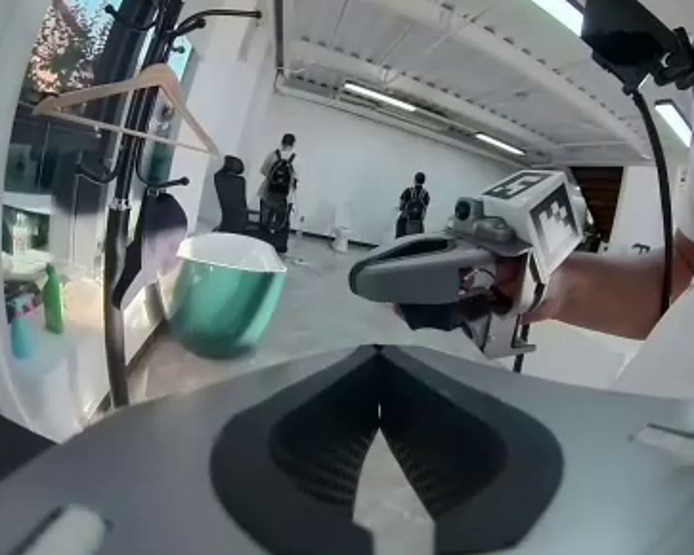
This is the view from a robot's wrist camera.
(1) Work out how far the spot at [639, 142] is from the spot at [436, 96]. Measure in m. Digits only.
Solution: 2.97
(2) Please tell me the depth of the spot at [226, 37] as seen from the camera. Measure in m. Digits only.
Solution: 1.50
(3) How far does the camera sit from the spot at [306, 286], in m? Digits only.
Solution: 2.95
